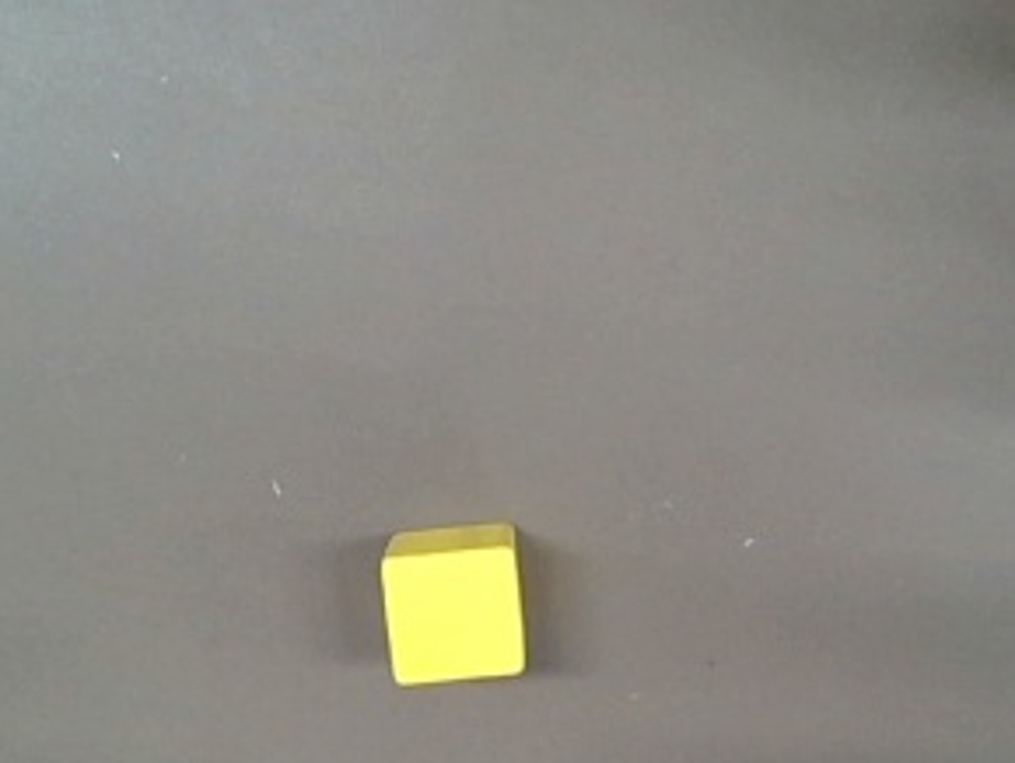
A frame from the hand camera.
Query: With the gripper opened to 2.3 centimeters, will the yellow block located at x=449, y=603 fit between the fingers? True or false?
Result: false
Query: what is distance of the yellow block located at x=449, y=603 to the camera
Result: 50.6 centimeters
